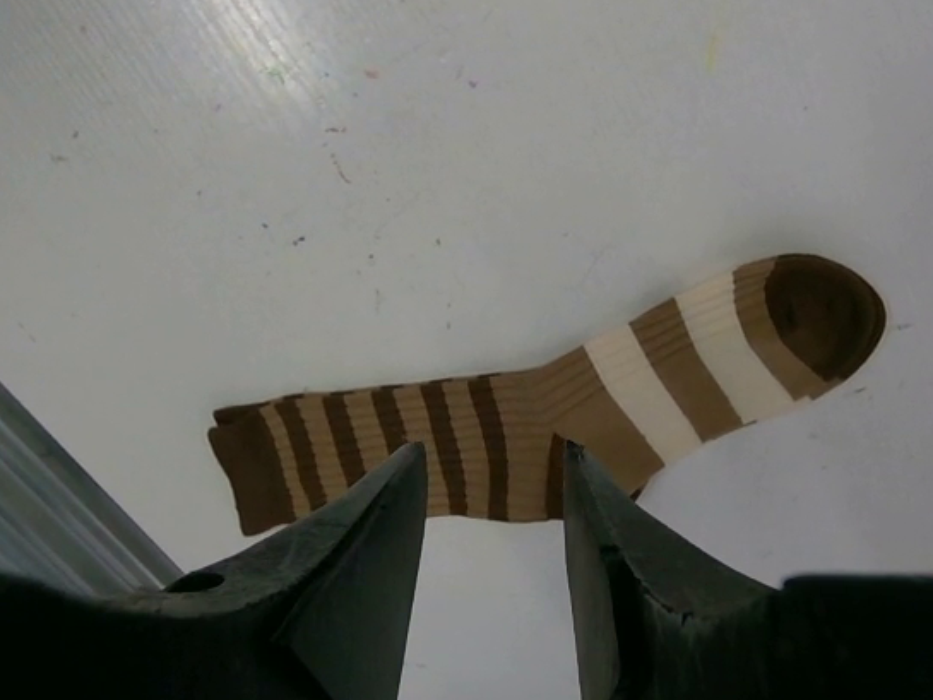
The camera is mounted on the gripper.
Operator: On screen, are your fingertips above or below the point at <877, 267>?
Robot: In the 2D image, the fingertips are below the point at <877, 267>.
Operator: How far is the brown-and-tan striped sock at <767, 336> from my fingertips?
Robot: That's about 7.6 in.
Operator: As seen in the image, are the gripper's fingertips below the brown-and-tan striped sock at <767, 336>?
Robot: Yes.
